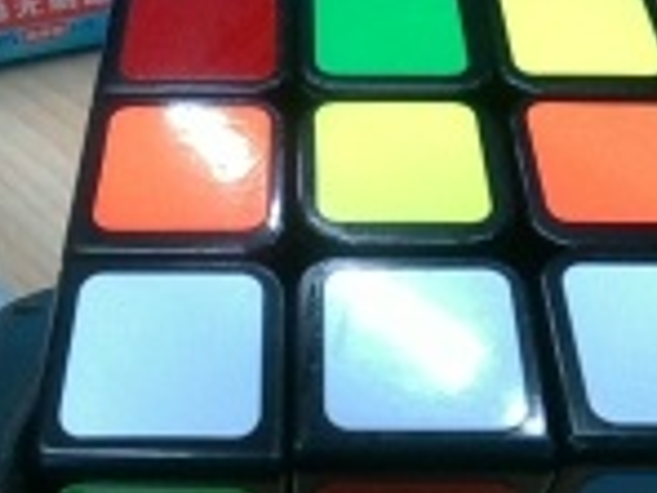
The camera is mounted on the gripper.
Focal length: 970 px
What distance separates point (x=277, y=113) from the camera?
A: 45 millimeters
B: 80 millimeters
B
How far do you reckon point (x=352, y=46) is from point (x=46, y=175)?
A: 91 millimeters
B: 189 millimeters
B
How far away does point (x=352, y=46) sit from the point where this was shot?
A: 83 millimeters
B: 154 millimeters
C: 45 millimeters
A
please estimate depth for point (x=46, y=175)
A: 256 millimeters
B: 146 millimeters
A
How far is point (x=59, y=24) from me, looking through this camera?
A: 58 millimeters
B: 275 millimeters
C: 126 millimeters
D: 602 millimeters
B
How far do you reckon point (x=59, y=24) is from point (x=277, y=113)?
A: 105 millimeters
B: 215 millimeters
B
